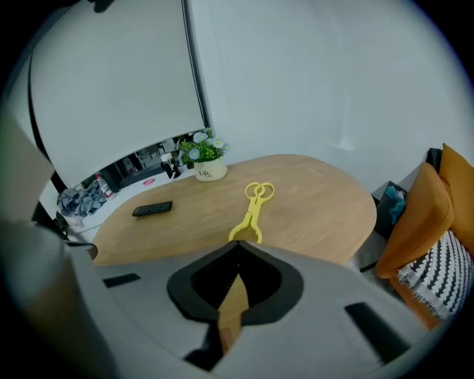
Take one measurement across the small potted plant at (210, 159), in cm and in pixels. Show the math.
Physical size ≈ 16.9 cm
Endpoints: (192, 138), (224, 175)
Apparent size = √((224 − 192)² + (175 − 138)²) = 49 px
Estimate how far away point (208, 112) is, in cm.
52.9
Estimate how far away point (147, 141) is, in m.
0.560
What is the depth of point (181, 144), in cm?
34.2
